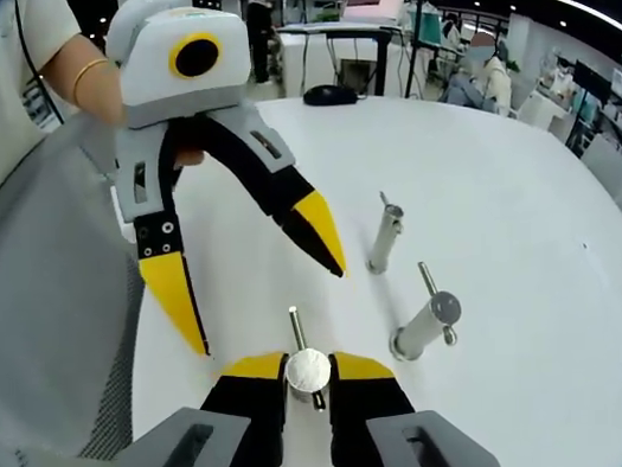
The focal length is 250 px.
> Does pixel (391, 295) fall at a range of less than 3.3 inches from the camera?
No
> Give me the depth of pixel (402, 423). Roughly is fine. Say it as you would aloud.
Two inches
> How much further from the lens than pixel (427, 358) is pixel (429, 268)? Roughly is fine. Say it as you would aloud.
Two inches
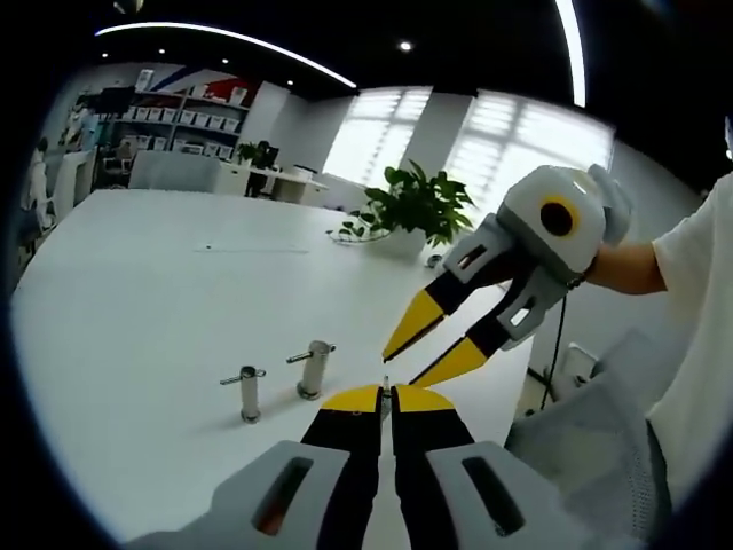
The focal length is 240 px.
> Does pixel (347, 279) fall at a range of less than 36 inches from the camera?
Yes
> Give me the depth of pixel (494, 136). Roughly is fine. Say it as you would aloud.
Eighty-five inches
